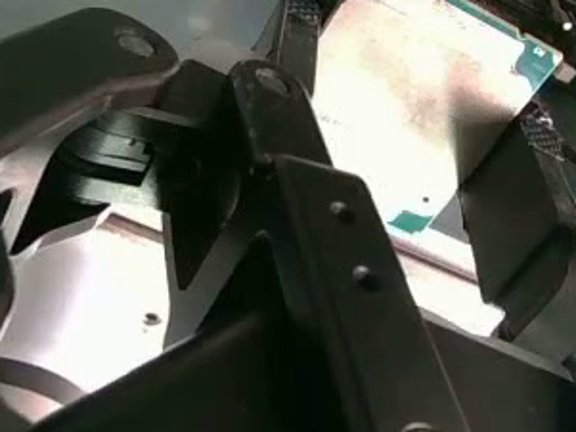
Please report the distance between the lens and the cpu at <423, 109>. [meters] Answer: about 0.151 meters
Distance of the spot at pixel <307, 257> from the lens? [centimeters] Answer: about 8.0 centimeters
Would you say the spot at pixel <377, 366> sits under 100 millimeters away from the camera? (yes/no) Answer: yes
